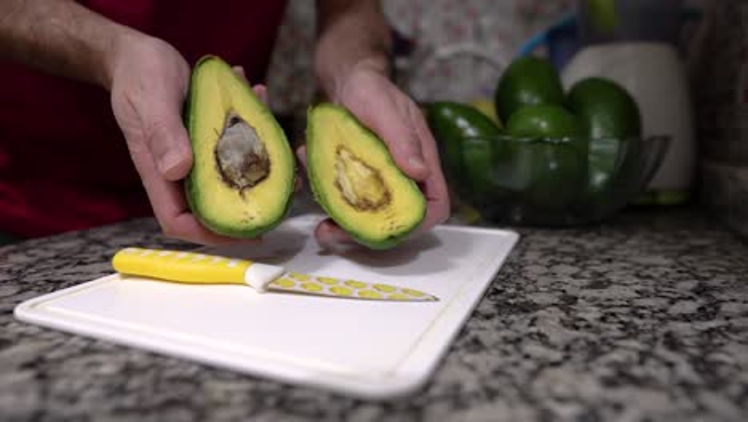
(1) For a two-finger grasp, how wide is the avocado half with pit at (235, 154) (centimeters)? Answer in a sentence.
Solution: I'd estimate 7.2 cm.
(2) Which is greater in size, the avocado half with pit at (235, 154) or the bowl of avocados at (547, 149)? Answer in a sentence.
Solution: The bowl of avocados wins.
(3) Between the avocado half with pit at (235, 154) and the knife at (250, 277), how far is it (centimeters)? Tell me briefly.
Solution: About 9.8 cm apart.
